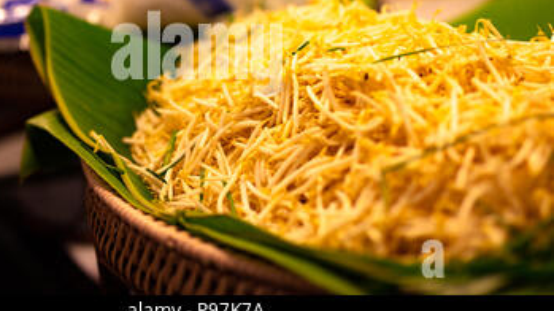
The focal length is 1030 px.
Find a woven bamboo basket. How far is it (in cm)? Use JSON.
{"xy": [172, 254], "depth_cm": 72.6}
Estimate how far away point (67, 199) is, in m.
1.246
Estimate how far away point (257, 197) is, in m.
0.790
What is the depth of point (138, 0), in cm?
112.7
